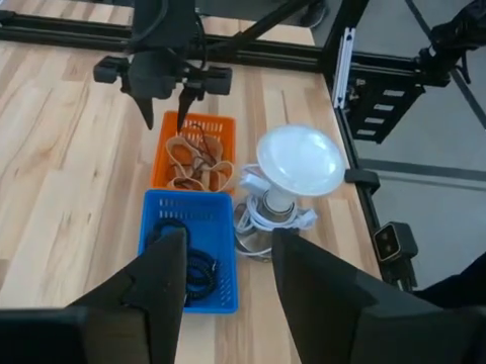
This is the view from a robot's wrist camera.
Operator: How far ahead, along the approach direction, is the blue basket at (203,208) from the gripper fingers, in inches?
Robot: 12.5 inches from the fingertips.
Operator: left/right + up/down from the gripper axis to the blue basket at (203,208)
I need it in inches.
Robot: Go 0.5 inches to the left and 5.1 inches down.
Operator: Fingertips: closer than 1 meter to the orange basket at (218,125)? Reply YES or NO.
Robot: YES
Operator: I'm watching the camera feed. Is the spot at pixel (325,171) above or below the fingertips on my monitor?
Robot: The spot at pixel (325,171) appears above the fingertips in the photo.
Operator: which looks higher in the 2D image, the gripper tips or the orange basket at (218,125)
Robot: In the 2D image, the orange basket at (218,125) appears higher than the gripper tips.
